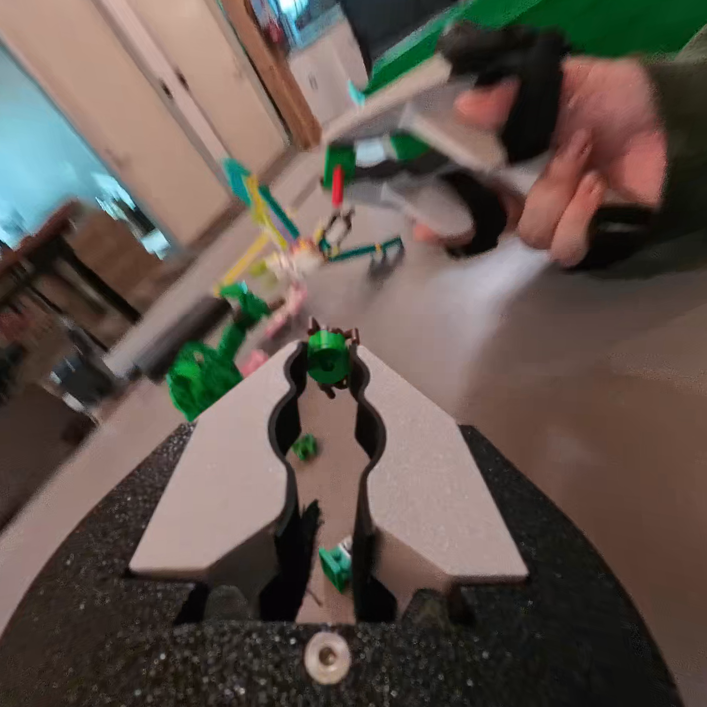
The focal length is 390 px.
how far away is the surface at [457, 85] from the camera in this shot
0.6 ft.

which is nearer, the surface at [235, 134] or the surface at [293, 452]
The surface at [293, 452].

Give the depth of the surface at [208, 225] relative to the camera.
14.1 ft.

Depth reading at the surface at [506, 291]?
0.9 ft.

Give an estimate of the distance between the surface at [506, 291] and the surface at [235, 134].
17.0 ft.

Tell me the distance from the viewpoint to the surface at [190, 50].
13.7 ft.

